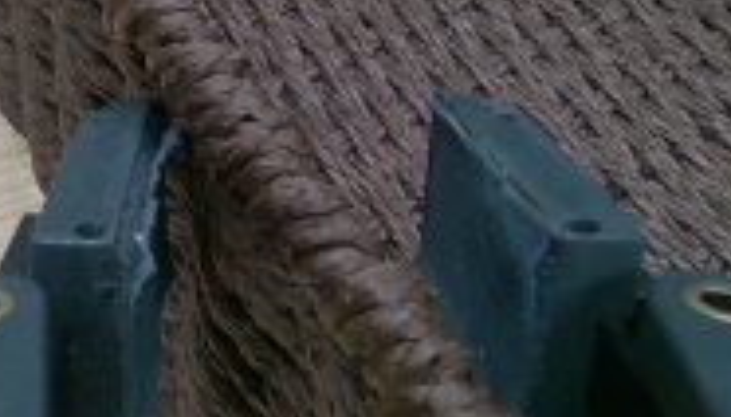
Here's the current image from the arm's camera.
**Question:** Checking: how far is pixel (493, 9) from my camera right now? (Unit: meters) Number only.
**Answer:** 0.254

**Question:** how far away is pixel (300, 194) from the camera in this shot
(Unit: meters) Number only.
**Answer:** 0.085

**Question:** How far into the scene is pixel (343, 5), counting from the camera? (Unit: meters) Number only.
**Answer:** 0.244

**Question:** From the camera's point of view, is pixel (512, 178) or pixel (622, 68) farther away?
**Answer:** pixel (622, 68)

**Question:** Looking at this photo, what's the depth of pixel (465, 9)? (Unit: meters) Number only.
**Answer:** 0.254

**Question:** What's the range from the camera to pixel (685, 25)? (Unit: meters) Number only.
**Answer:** 0.264

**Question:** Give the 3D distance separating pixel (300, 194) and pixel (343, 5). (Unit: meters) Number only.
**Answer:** 0.169

